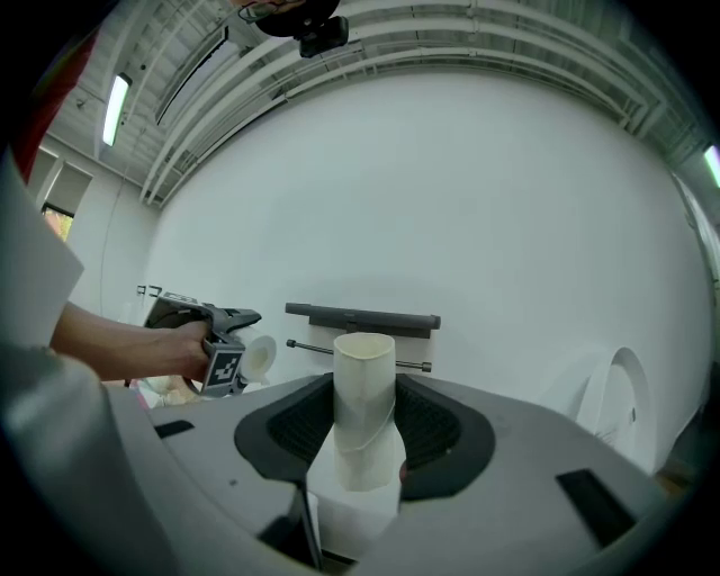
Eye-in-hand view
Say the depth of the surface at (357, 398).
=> roughly 3.6 inches
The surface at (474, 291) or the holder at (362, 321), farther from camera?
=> the surface at (474, 291)
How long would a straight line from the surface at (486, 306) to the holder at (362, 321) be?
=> roughly 10.4 inches
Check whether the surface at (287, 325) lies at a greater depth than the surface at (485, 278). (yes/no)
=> yes
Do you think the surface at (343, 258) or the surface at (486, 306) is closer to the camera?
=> the surface at (486, 306)
